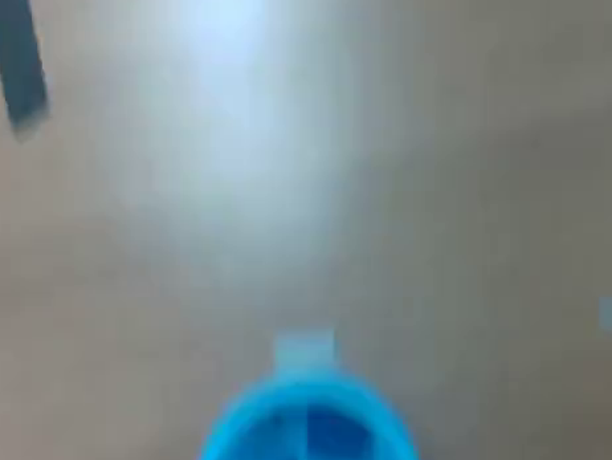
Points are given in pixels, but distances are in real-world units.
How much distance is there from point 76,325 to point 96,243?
0.147 ft

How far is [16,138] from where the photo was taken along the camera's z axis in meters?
0.44

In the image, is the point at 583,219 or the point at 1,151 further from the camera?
the point at 1,151

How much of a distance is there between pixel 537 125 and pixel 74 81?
0.24 meters

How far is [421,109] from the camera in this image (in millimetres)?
419

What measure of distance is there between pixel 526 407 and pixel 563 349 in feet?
0.12

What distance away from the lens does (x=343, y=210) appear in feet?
1.39

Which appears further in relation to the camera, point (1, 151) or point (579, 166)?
point (1, 151)

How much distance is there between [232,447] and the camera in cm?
37.9

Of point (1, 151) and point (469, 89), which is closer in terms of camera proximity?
point (469, 89)

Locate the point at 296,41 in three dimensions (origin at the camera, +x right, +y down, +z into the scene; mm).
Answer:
(-5, -100, 426)

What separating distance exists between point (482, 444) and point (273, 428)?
10.7 cm

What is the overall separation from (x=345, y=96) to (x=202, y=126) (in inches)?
3.06

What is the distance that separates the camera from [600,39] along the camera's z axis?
1.342ft

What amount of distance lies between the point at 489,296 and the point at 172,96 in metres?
0.20

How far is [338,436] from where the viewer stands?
1.365ft

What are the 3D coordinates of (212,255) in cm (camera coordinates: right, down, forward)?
(-4.9, 1.3, 43.0)

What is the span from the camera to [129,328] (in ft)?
1.43

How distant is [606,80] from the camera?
1.341 ft

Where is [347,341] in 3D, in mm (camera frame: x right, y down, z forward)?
(22, 58, 422)

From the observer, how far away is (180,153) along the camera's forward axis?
0.43 m
